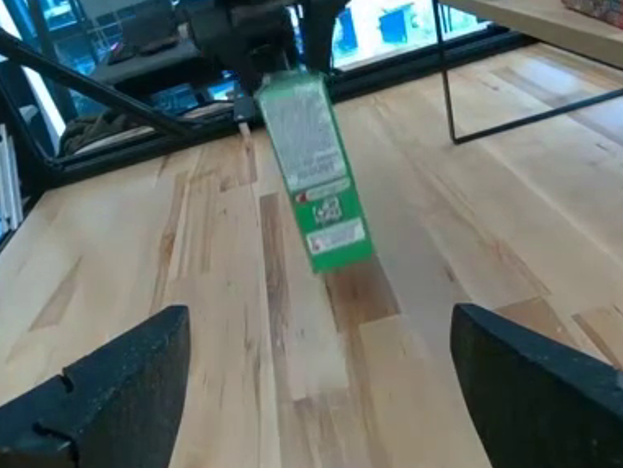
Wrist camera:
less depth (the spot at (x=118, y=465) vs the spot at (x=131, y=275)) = spot at (x=118, y=465)
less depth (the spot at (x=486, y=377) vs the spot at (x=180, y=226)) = spot at (x=486, y=377)
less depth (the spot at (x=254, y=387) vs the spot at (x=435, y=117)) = spot at (x=254, y=387)
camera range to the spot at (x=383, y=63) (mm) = 782
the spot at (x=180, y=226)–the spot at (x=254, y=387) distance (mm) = 258
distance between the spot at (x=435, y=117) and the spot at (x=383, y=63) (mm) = 211
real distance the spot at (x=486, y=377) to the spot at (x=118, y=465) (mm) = 61
